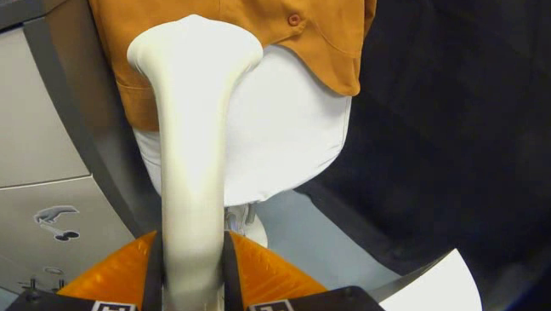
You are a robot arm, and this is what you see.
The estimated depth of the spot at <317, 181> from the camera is 151.2 centimeters.
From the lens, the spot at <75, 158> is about 21.4 centimeters away.
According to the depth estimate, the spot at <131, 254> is 11.2 centimeters from the camera.
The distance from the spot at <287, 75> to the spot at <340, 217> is 127.6 centimeters.
